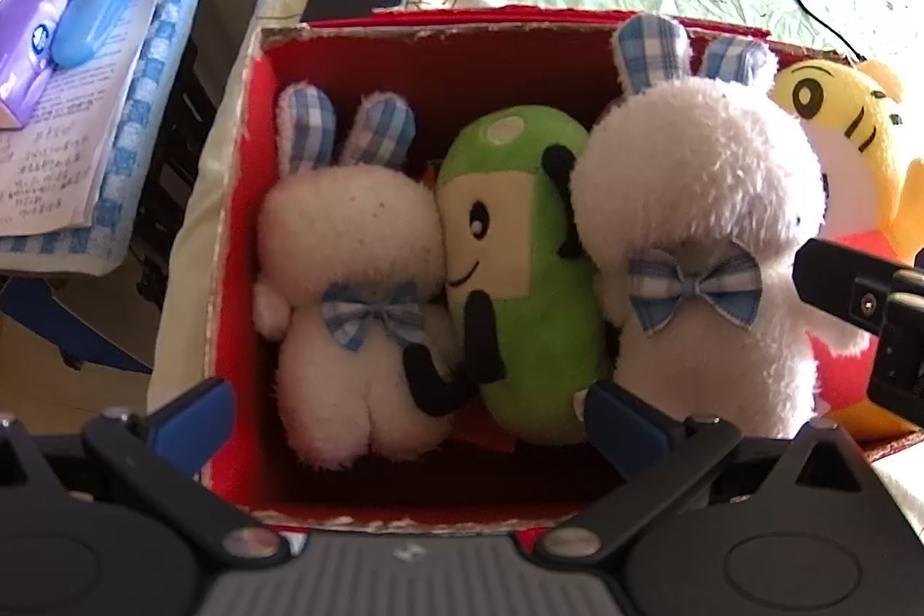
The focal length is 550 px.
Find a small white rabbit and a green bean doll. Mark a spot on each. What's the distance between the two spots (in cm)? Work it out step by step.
Small white rabbit: at (354, 278), depth: about 19.1 cm
Green bean doll: at (529, 278), depth: about 18.0 cm
Gap in the image plane: about 6.0 cm
Depth gap = 19.1 - 18.0 = 1.1 cm
Distance = sqrt(gap in the image plane^2 + depth gap^2) = sqrt(6.0^2 + 1.1^2) = 6.1 cm
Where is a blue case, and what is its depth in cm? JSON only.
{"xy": [105, 0], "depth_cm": 39.8}
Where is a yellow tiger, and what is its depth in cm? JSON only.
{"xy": [858, 161], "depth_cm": 15.9}
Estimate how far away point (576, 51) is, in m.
0.217
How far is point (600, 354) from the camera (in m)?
0.176
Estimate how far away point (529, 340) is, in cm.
17.9
